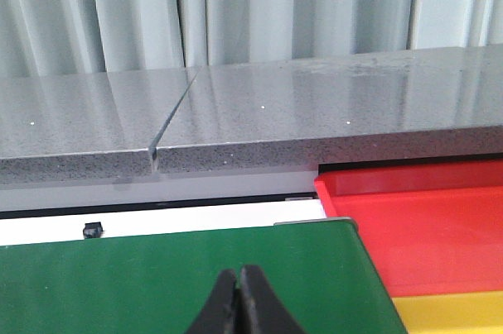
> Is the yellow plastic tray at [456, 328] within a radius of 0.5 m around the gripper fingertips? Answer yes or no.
yes
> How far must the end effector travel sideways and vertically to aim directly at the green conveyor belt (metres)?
0.106 to the left, 0.122 down
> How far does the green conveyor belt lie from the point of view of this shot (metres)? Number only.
0.317
